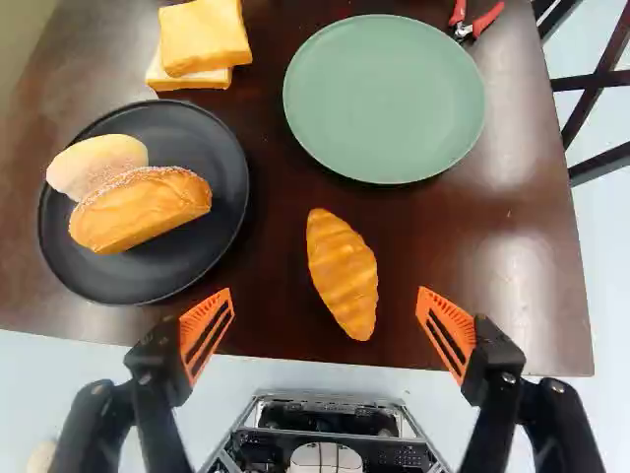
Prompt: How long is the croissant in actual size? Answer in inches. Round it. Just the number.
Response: 5

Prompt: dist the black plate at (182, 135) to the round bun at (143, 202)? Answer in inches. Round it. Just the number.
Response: 5

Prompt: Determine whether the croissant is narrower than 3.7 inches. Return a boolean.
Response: True

